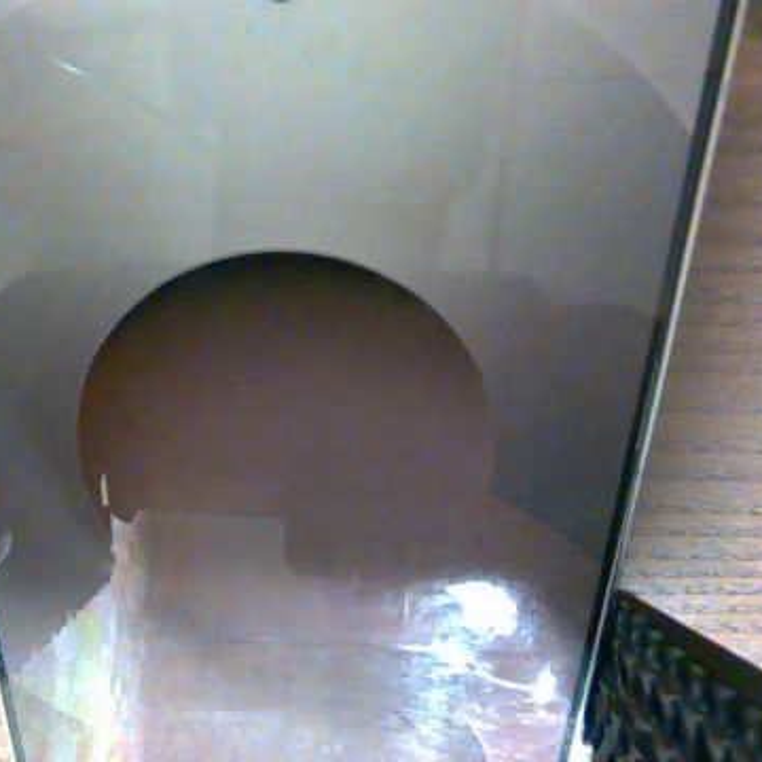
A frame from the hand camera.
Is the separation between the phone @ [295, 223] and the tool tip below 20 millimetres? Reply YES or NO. NO
